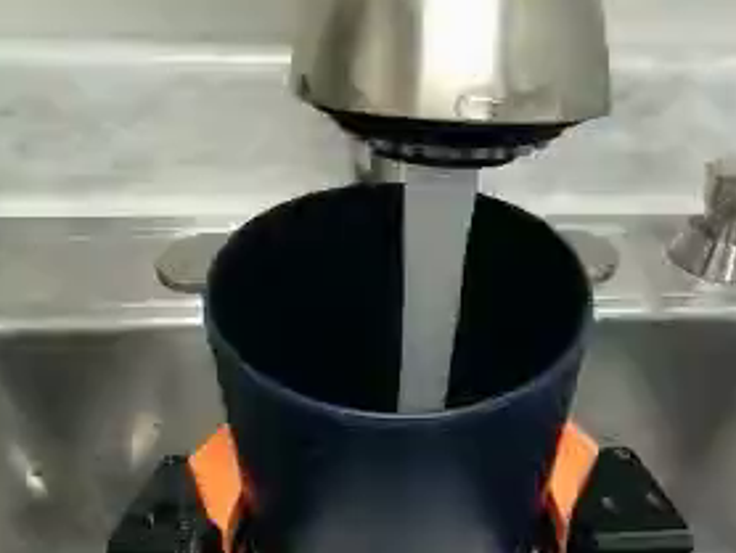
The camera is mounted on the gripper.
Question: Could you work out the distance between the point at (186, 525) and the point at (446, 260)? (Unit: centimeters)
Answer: Around 7.6 cm, point to point.

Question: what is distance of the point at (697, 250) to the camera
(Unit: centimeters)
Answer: About 36.6 cm from the camera.

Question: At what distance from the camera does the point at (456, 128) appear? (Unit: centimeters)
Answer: About 9.1 cm from the camera.

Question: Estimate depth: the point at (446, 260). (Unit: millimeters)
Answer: Roughly 117 mm from the viewpoint.

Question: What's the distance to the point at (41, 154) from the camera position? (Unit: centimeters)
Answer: Approximately 40.4 cm.

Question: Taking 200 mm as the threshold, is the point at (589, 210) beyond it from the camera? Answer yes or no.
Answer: yes

